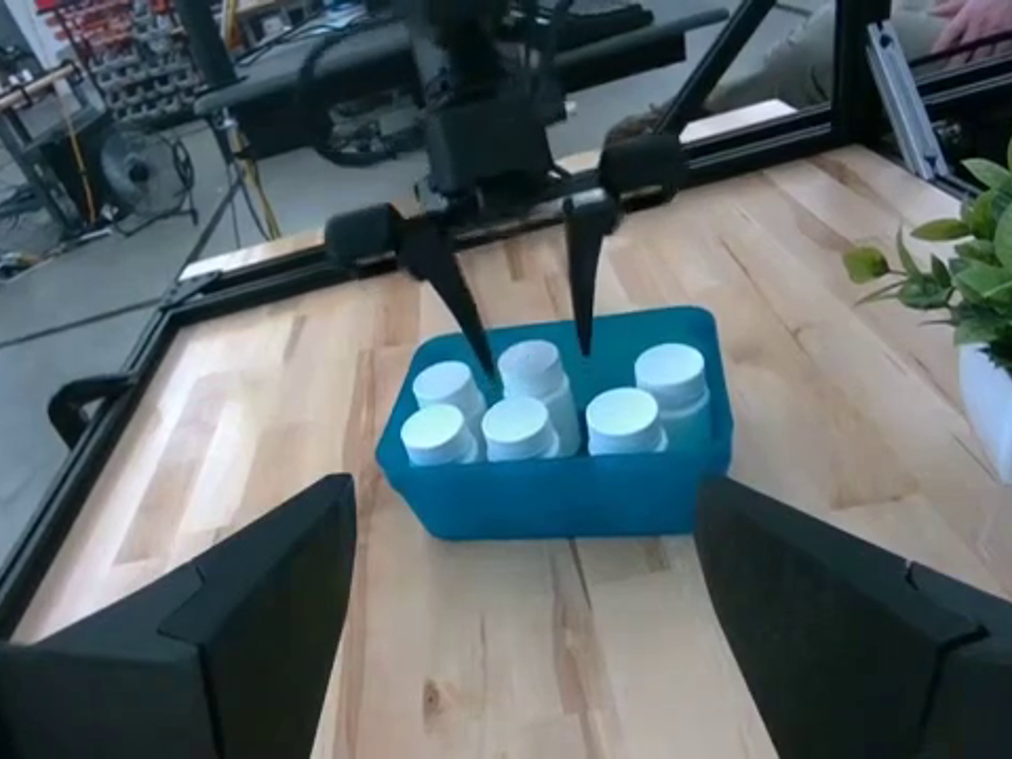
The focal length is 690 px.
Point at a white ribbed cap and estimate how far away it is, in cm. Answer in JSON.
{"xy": [667, 367], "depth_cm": 35.5}
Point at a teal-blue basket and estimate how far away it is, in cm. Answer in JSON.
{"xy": [582, 496], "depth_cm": 34.7}
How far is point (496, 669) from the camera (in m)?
0.327
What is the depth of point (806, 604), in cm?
7.7
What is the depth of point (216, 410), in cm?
57.9
